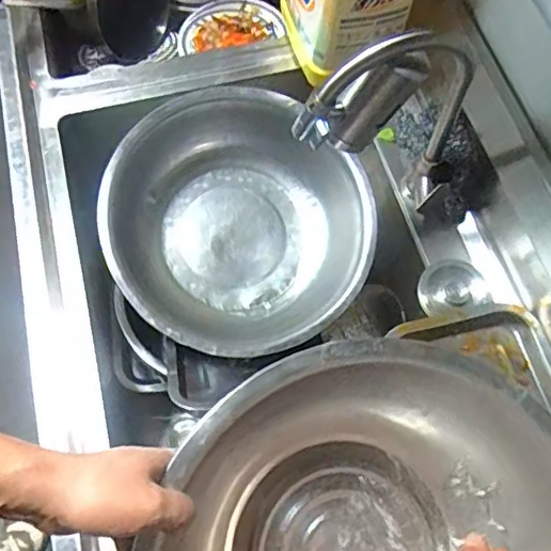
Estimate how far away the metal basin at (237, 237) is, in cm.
78.4
